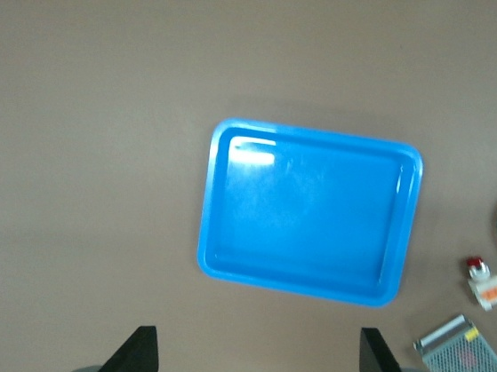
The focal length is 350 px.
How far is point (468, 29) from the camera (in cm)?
52.9
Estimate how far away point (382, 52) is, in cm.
54.2
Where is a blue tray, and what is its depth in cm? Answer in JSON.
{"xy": [222, 257], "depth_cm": 59.8}
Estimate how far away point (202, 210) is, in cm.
59.5
